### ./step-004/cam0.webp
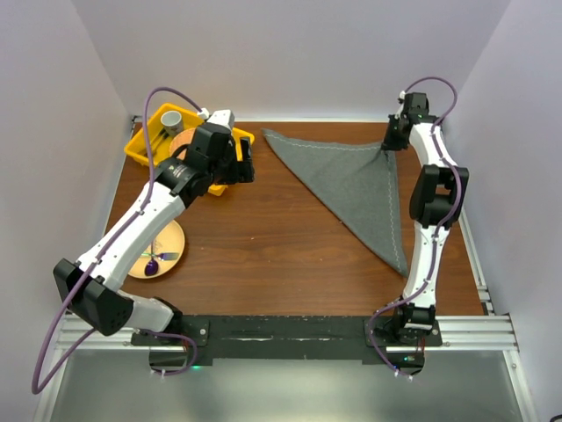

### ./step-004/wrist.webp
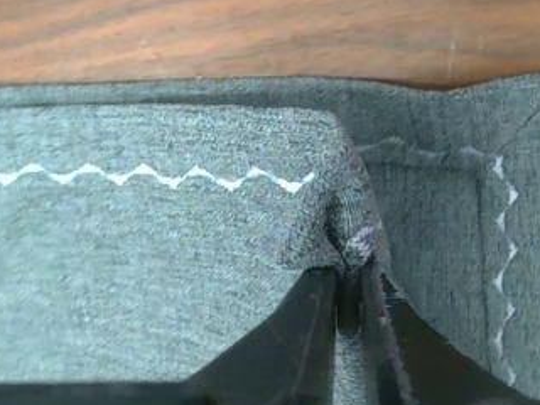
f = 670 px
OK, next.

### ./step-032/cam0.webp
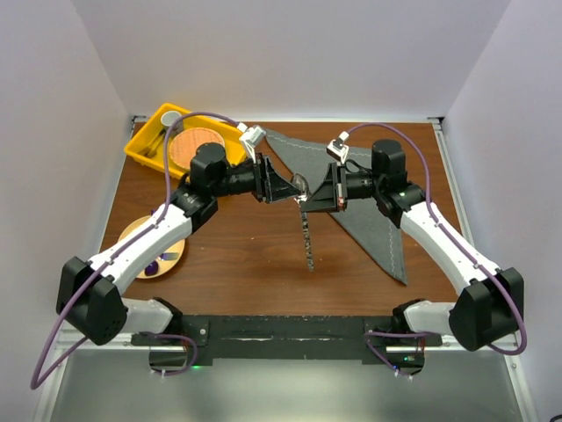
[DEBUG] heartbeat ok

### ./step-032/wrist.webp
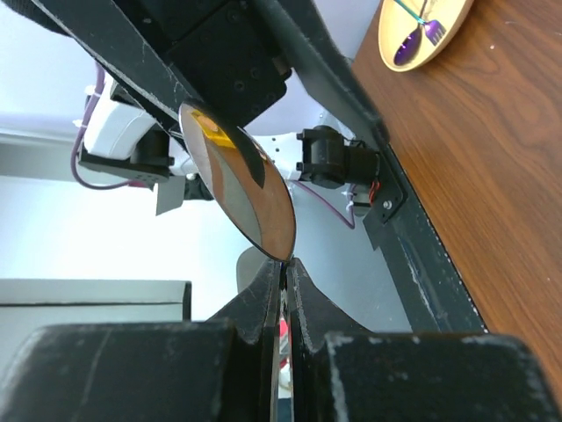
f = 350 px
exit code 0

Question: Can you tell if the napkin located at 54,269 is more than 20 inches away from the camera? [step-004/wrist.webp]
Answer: Nope

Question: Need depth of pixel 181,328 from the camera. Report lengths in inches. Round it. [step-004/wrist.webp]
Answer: Approximately 9 inches

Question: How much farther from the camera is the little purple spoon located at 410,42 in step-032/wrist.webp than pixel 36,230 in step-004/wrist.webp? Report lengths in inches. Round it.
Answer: 11 inches

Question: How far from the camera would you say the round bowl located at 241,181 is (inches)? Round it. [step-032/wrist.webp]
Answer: Approximately 4 inches

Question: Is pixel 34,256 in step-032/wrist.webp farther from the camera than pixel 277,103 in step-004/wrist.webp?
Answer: Yep

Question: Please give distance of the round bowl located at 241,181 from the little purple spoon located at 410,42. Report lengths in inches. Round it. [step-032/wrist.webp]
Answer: Approximately 20 inches

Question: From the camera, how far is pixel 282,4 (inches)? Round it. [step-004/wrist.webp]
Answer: Approximately 7 inches

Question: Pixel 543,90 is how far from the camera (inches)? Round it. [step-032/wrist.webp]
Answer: Approximately 13 inches

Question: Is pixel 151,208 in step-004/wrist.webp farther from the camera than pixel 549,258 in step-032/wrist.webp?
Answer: Nope

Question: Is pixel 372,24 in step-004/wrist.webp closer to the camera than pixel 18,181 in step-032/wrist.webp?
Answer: Yep

